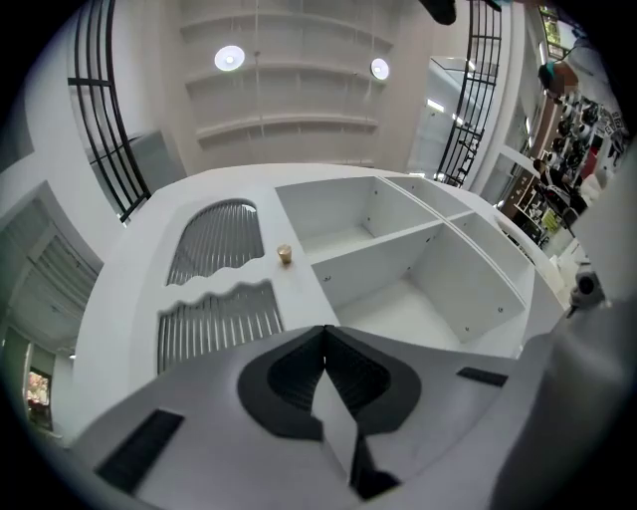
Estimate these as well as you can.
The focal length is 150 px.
pixel column 357, row 303/pixel column 379, row 141 farther from lens = Pixel column 379, row 141.
range to pixel column 305, row 207 = 51.0 cm.
sensor-to-pixel column 229, row 292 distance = 17.7 cm.
